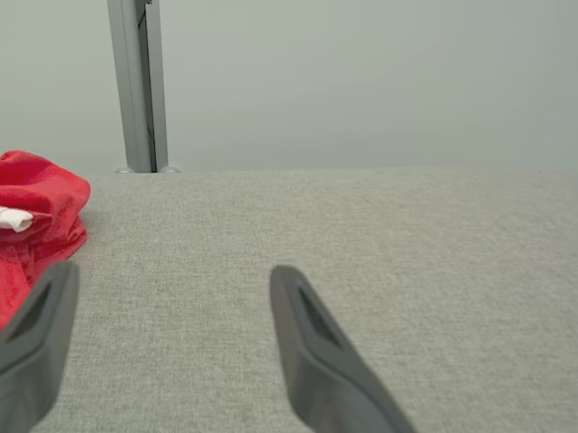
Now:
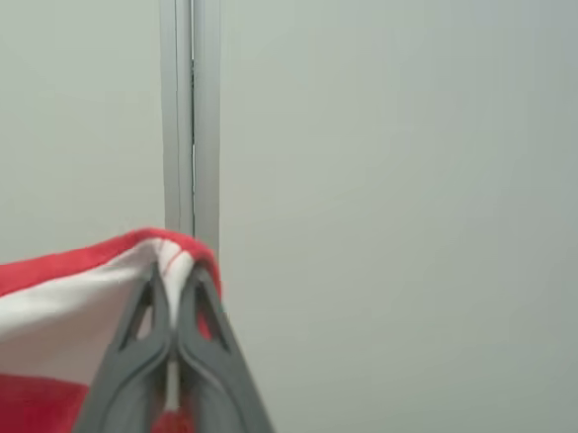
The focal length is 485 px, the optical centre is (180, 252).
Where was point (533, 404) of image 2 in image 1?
[461, 68]
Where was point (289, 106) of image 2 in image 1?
out of view
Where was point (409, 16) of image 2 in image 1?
out of view
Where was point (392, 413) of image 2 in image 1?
[333, 90]
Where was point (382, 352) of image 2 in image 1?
[326, 25]
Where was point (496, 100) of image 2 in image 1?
out of view
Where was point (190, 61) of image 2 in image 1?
out of view
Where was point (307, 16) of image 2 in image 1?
out of view
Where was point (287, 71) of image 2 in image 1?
out of view
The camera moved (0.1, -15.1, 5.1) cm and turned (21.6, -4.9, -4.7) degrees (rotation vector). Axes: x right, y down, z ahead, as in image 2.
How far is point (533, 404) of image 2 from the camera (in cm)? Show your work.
In image 1: (461, 68)
Lens distortion: too large to triangulate
Depth: about 56.8 cm
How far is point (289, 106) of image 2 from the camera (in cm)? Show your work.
In image 1: out of view, so can't triangulate
Depth: about 56.8 cm
